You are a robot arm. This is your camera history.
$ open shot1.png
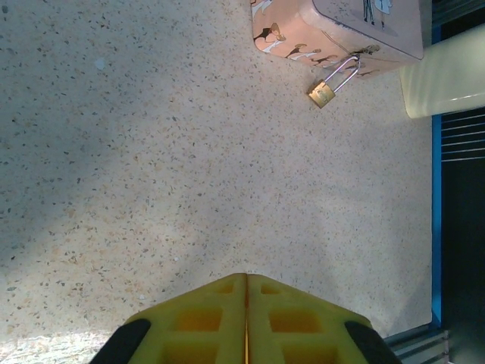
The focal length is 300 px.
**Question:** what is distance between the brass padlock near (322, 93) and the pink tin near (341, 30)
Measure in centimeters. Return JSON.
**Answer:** {"answer_cm": 8.8}

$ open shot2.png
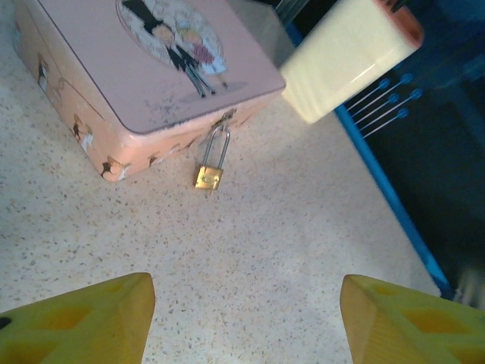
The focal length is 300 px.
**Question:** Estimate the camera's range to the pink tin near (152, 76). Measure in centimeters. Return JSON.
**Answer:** {"answer_cm": 25.9}

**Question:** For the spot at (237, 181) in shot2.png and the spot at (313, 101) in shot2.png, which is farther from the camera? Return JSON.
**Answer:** {"answer": "spot at (313, 101) in shot2.png"}

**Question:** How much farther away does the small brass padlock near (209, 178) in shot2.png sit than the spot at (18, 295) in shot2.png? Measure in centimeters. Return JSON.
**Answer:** {"answer_cm": 12.2}

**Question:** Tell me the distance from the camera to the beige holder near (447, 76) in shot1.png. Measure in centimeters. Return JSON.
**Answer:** {"answer_cm": 49.1}

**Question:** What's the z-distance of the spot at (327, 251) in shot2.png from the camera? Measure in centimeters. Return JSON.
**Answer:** {"answer_cm": 42.3}

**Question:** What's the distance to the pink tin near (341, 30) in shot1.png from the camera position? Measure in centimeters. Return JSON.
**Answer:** {"answer_cm": 29.9}

